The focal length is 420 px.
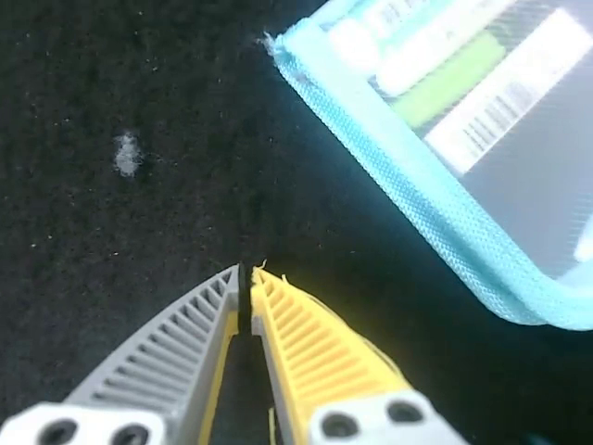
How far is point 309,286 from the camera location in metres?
0.132

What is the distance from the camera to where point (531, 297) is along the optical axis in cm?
11.2

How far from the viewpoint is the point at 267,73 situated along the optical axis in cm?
13.8

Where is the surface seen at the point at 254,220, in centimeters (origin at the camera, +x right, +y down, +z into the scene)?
(-1.0, 0.1, 13.4)

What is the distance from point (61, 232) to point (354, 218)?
0.093 metres

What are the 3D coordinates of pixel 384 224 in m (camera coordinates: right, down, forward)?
(0.031, 0.003, 0.133)

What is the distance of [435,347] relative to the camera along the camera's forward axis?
5.11 inches

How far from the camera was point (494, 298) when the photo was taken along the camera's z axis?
12.5cm

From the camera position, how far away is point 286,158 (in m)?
0.135

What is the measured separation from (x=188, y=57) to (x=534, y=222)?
119mm

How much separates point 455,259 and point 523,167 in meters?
0.032

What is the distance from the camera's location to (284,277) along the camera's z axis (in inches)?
5.20

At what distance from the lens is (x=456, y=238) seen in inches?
4.64

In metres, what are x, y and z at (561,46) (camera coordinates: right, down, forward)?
(0.079, -0.049, 0.121)

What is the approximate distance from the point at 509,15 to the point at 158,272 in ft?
0.425

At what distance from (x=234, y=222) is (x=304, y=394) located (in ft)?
0.209

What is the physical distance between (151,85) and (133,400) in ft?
0.328

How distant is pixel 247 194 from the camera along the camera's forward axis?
135 mm
